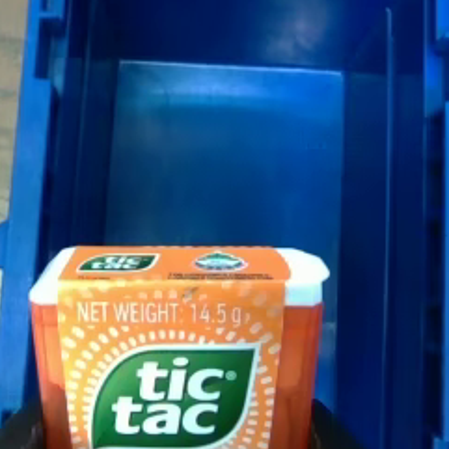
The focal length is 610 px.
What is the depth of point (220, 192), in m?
0.205
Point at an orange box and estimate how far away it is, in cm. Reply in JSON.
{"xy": [174, 326], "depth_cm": 7.6}
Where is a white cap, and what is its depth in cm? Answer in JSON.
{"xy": [308, 269], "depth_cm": 7.8}
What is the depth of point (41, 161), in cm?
12.7
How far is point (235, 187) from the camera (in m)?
0.205
